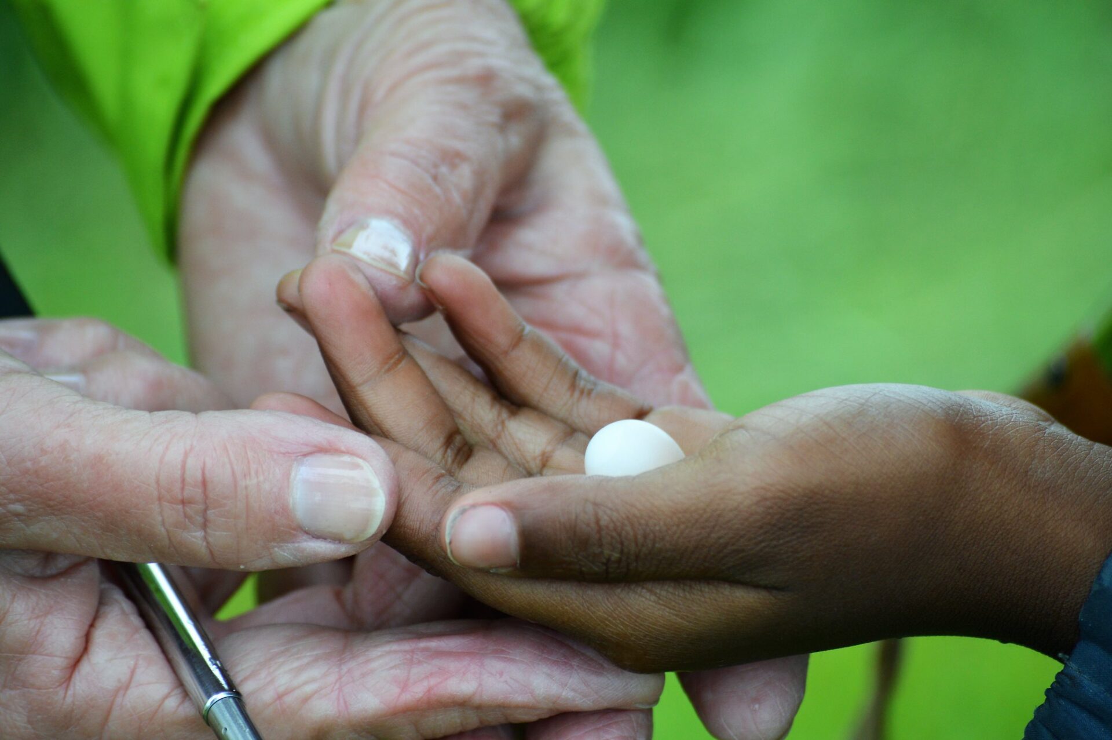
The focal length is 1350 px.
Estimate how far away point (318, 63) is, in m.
0.298
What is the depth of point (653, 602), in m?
0.198
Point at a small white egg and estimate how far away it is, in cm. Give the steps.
Location: (629, 448)
Endpoints: (584, 455), (677, 444)
Span in the image = √((677 - 584)² + (455 - 444)²) = 94 px
Real span ≈ 1.5 cm
Depth = focal length · real span / span in the image = 1350 · 1.5 / 94 = 21.5 cm
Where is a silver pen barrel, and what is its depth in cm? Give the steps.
Location: (187, 650)
Endpoints: (134, 563), (242, 739)
Span in the image = √((242 - 134)² + (739 - 563)²) = 206 px
Real span ≈ 3.2 cm
Depth = focal length · real span / span in the image = 1350 · 3.2 / 206 = 21.0 cm
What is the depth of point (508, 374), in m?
0.240
